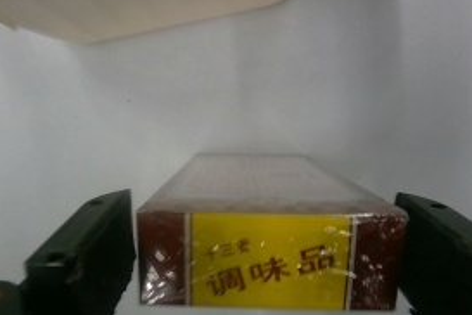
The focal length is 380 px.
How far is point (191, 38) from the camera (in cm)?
19.2
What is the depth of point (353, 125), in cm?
19.8
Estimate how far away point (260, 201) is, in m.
0.080
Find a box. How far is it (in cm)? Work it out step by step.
Pixel: (267, 236)
Edges: (136, 228), (403, 235)
Span in pixels = √((403 − 136)² + (235 − 228)²) = 267 px
True span ≈ 5.4 cm
Depth = focal length × true span ÷ span in pixels = 380 × 5.4 ÷ 267 = 7.7 cm
